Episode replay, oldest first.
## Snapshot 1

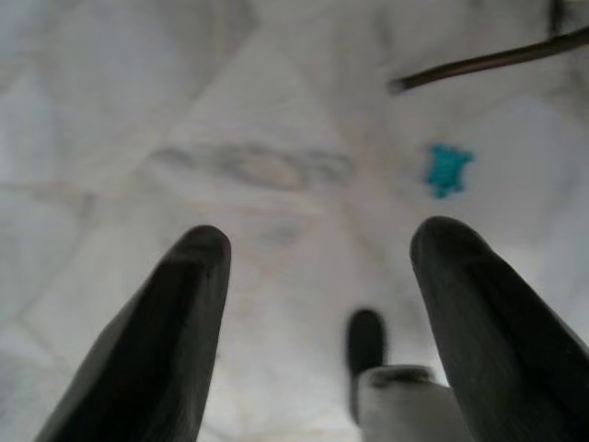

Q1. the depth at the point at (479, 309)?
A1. about 6.7 centimeters

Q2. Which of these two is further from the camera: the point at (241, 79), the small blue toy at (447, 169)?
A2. the point at (241, 79)

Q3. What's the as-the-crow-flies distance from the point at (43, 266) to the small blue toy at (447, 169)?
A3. about 80.9 centimeters

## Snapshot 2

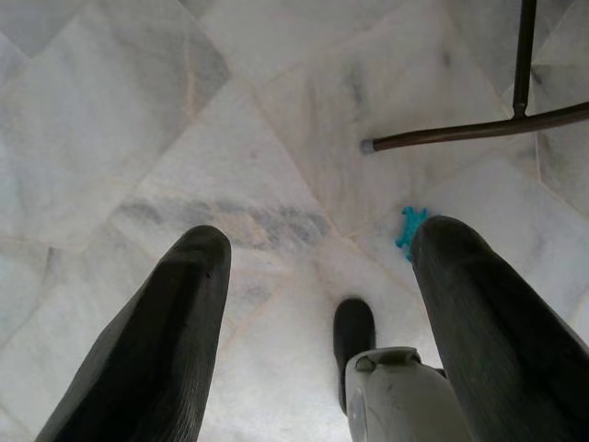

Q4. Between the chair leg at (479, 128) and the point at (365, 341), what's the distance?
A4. about 36.8 centimeters

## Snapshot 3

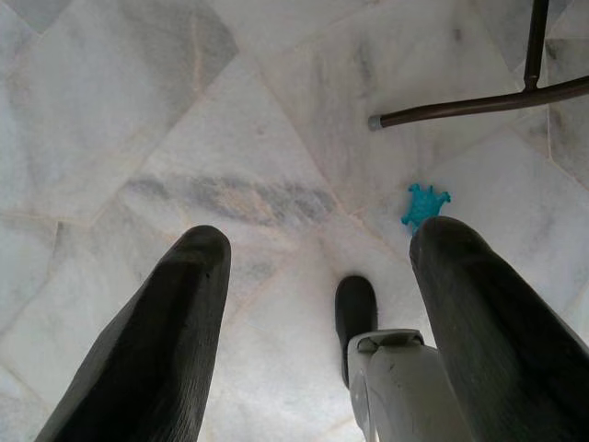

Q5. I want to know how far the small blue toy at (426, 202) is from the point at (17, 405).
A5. about 83.1 centimeters

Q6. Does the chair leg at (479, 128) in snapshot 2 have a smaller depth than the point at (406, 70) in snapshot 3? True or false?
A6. true

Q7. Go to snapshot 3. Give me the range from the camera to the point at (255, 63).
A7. about 69.1 centimeters

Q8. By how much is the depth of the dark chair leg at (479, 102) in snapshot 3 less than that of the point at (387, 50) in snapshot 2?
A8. 14.1 centimeters

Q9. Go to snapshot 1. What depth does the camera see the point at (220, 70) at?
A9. about 78.3 centimeters

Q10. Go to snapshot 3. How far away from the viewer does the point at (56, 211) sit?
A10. about 71.8 centimeters

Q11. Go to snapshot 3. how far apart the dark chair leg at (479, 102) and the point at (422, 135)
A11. about 12.6 centimeters

